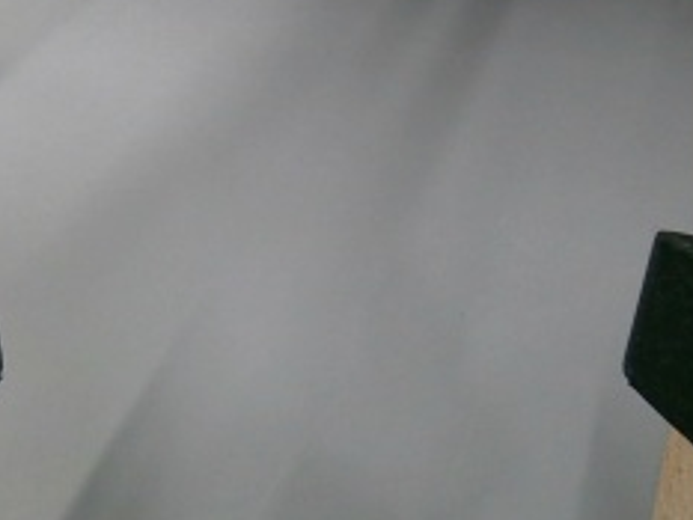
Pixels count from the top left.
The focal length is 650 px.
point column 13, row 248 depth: 149 mm
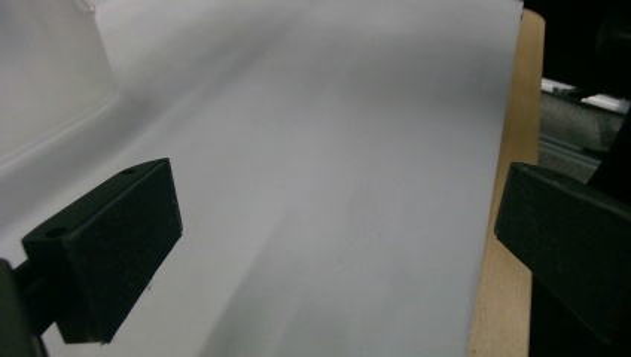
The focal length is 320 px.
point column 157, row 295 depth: 131 mm
